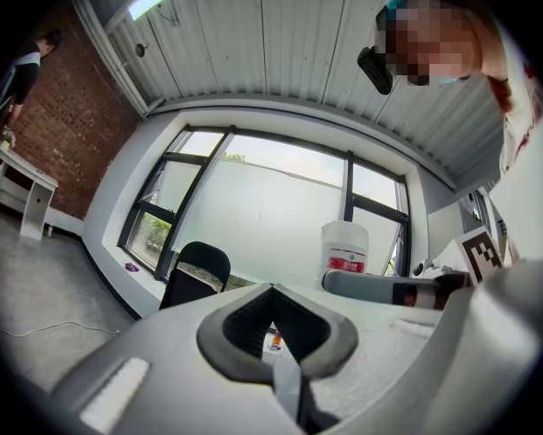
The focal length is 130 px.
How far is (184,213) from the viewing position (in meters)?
1.246

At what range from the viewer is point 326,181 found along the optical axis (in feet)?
4.640

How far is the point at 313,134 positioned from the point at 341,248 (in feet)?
4.796

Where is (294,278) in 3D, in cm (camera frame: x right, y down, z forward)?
(20.9, 56.2, 113.8)

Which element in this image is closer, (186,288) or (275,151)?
(186,288)

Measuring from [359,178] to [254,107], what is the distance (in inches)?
63.09

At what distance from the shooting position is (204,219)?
1.324 metres

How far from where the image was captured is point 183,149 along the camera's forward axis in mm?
1715

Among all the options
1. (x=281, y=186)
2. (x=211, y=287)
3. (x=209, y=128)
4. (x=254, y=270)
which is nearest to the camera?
(x=211, y=287)

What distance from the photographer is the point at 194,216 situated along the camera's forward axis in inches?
52.66

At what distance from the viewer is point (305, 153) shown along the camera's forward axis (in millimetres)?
1540

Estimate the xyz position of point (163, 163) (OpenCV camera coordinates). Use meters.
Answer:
(-1.589, -0.809, 1.558)

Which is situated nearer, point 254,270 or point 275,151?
point 254,270

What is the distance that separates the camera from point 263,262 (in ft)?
3.897

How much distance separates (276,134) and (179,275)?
188.3 cm

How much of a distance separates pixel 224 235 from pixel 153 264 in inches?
41.11

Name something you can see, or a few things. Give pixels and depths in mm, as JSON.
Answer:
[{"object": "folding chair", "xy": [198, 263], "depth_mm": 846}]

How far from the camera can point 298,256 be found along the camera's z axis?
1.197 metres
